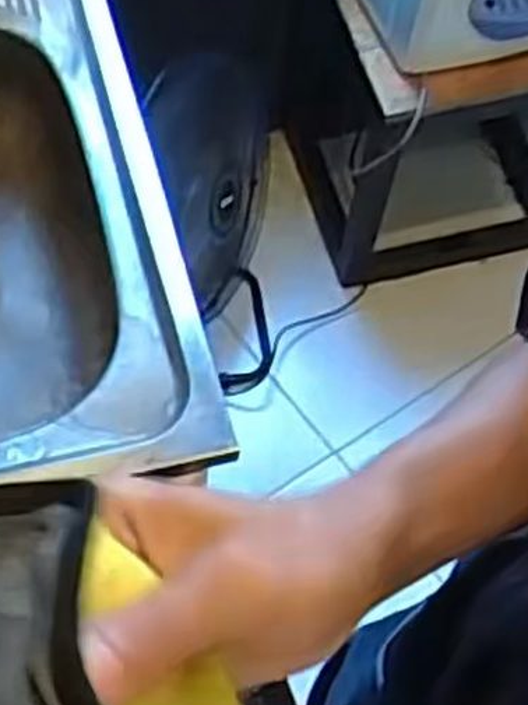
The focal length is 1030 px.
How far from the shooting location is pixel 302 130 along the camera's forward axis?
1895 mm

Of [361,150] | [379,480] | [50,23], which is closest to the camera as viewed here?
[379,480]

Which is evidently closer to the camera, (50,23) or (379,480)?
(379,480)

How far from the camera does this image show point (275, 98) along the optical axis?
1.835 metres

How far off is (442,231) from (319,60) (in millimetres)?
391

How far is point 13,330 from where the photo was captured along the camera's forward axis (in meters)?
0.994

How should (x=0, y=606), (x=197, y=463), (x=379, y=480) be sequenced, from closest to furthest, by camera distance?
1. (x=0, y=606)
2. (x=379, y=480)
3. (x=197, y=463)

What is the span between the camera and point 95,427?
813mm

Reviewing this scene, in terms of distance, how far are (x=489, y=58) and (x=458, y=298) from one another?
17.15 inches

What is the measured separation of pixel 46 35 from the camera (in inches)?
40.19

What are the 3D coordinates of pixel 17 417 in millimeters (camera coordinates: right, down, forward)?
(-235, 62, 958)

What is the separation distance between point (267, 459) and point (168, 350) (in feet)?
2.654

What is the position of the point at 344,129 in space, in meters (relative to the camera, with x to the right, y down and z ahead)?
(0.140, -0.400, 1.922)

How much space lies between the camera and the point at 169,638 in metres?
0.238

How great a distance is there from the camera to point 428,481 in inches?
13.57

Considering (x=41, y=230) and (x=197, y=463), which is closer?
(x=197, y=463)

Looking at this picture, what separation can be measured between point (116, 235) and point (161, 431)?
0.781ft

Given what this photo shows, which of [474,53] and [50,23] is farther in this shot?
[474,53]

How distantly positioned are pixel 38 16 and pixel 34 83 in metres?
0.067

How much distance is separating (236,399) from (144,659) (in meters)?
1.459

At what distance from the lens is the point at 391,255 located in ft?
5.788

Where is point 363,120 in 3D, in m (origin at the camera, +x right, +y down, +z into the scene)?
(0.174, -0.414, 1.920)

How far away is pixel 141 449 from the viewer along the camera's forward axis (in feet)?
2.612
